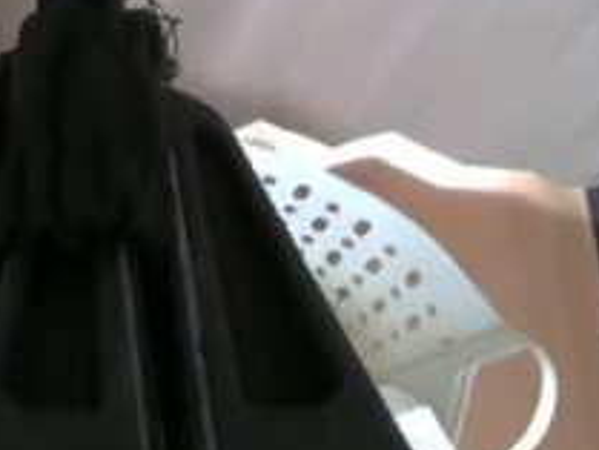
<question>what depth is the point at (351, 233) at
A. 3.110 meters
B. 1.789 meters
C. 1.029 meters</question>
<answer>C</answer>
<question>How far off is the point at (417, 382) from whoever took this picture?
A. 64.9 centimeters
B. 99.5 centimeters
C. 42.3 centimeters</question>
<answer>B</answer>
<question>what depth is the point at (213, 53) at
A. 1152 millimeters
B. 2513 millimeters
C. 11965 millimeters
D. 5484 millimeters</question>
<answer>A</answer>
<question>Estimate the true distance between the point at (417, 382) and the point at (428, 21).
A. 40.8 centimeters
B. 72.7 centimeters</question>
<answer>A</answer>
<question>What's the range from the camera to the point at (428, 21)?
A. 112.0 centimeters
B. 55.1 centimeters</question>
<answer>A</answer>
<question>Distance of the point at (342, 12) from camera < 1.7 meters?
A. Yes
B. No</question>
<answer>A</answer>
